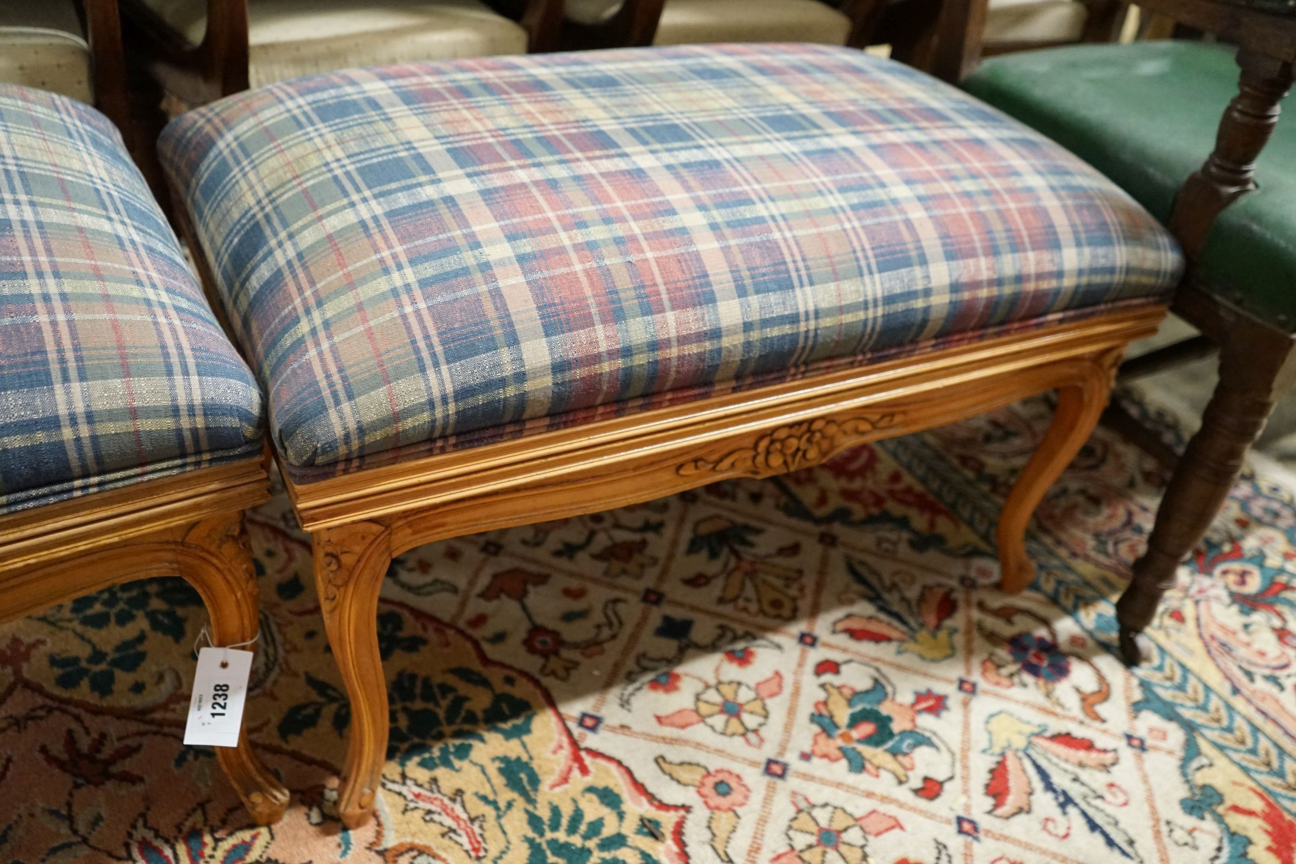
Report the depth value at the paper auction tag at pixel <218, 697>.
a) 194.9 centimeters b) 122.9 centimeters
b
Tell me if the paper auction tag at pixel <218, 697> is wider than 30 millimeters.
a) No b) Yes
b
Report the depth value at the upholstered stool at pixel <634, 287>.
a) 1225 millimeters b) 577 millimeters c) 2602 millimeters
a
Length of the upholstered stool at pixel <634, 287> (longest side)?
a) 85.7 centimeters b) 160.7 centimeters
a
